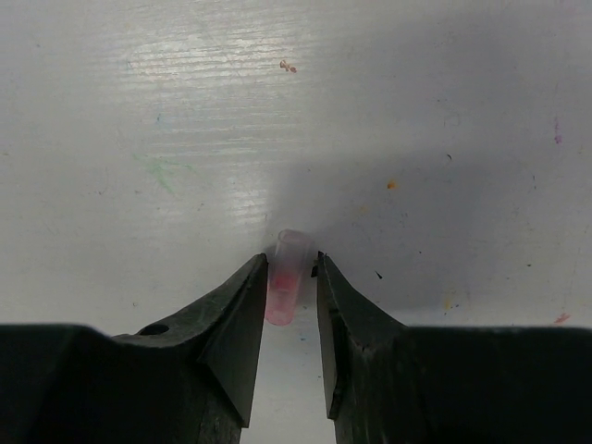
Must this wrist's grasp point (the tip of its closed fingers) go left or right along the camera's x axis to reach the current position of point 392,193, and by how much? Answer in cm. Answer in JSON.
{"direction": "right", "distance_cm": 3.9}

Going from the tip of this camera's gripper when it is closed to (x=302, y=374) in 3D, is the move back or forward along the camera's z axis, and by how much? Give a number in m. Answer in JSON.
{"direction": "forward", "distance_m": 0.023}

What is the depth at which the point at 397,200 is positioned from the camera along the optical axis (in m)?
0.14

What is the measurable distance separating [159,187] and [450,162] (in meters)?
0.11

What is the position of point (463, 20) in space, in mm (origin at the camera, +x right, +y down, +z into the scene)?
(51, -63, 113)

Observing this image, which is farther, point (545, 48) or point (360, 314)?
point (545, 48)

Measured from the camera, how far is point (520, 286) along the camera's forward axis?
14.5cm

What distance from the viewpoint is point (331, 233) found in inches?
5.68

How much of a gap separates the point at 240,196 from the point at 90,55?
7.2 cm

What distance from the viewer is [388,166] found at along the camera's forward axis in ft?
0.43

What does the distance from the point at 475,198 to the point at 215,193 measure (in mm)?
98

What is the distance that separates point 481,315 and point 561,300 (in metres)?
0.03

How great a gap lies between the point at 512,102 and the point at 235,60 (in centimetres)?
9.5

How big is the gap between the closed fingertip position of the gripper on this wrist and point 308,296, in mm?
17

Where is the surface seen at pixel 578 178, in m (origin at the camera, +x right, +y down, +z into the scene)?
(0.098, -0.015, 0.127)

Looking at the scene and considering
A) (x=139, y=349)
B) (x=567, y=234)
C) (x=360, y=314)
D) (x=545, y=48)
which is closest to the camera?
(x=139, y=349)

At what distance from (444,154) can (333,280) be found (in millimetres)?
61

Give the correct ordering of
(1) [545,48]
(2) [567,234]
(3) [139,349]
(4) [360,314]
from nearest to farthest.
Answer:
(3) [139,349], (4) [360,314], (1) [545,48], (2) [567,234]

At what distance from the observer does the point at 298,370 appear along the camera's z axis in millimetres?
172

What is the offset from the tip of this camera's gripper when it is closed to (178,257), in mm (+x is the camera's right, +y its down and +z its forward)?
(-48, -2, 6)

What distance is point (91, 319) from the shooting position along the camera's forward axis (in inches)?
6.80

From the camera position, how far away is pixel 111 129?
5.41 inches

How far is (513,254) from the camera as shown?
14.0 centimetres

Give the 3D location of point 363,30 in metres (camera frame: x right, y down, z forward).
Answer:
(0.019, -0.061, 0.117)

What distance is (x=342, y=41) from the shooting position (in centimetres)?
11.9

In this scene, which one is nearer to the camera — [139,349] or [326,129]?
[139,349]
